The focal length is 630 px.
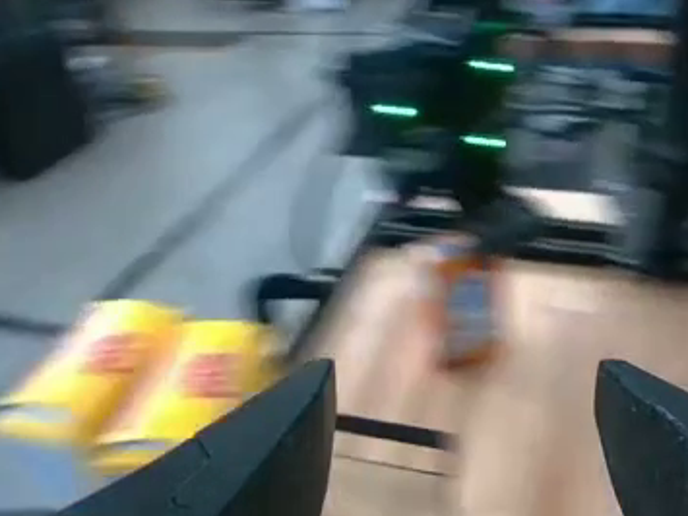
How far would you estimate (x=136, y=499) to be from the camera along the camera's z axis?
62mm

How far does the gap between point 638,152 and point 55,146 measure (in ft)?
11.38

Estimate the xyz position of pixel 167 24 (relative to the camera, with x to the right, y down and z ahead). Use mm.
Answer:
(-1594, -2143, 6051)

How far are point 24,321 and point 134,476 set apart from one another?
2.54 meters

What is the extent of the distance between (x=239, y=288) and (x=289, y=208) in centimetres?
61.8

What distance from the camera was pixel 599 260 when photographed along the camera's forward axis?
2.366 feet

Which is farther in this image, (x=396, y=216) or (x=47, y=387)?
(x=396, y=216)

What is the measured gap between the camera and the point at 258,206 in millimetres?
2882

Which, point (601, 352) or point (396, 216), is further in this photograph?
point (396, 216)

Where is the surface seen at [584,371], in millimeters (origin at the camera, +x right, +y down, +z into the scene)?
(233, 110, 582)

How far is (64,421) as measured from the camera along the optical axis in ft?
0.77

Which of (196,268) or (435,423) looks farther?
(196,268)

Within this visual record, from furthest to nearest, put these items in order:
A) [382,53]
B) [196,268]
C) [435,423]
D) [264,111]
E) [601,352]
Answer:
[264,111], [196,268], [601,352], [435,423], [382,53]

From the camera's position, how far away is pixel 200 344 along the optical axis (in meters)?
0.25

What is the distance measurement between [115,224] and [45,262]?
1.123ft

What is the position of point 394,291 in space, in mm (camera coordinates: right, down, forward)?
(61, 40, 733)

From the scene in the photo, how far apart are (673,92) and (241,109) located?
12.007 ft

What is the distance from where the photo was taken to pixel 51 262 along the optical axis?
268.4 cm

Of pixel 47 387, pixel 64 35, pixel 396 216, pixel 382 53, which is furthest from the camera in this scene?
pixel 64 35

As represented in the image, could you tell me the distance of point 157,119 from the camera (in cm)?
403.7

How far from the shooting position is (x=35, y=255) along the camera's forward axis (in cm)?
274.6

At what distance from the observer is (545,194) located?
2.876 feet

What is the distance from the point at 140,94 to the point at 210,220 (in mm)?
1935
